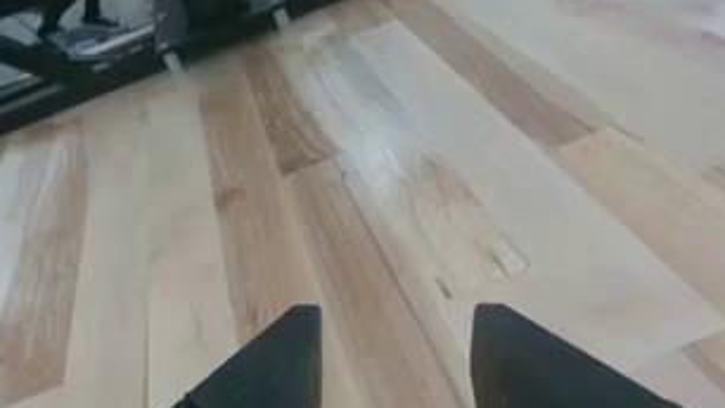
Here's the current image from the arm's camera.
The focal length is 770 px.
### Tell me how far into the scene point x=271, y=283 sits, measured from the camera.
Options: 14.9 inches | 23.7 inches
14.9 inches

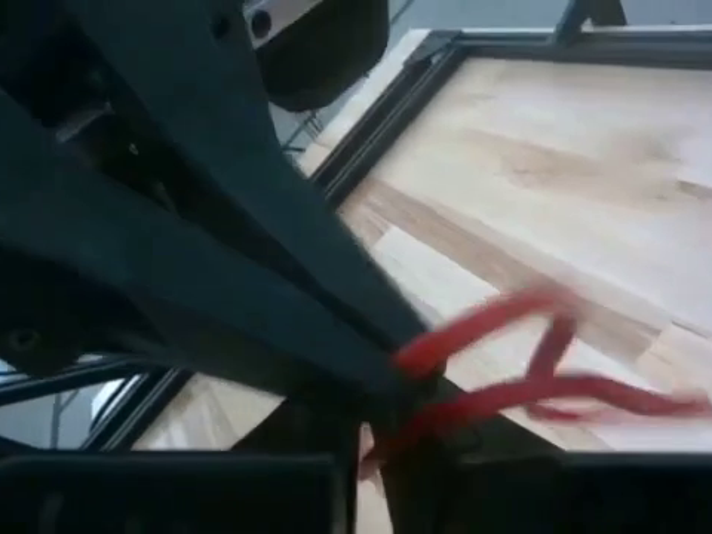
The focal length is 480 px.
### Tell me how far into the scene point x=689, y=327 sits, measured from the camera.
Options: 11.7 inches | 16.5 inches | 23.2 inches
11.7 inches

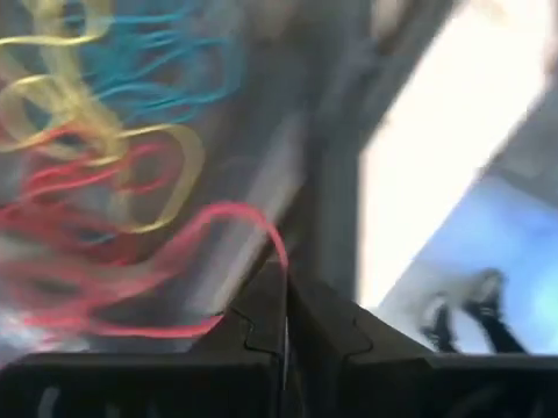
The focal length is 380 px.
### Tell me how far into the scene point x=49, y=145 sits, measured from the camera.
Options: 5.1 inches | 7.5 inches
7.5 inches

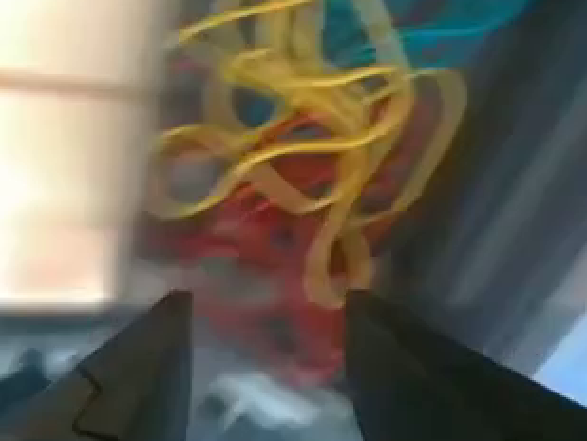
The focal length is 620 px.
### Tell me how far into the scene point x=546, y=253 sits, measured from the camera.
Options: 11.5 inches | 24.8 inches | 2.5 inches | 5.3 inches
11.5 inches

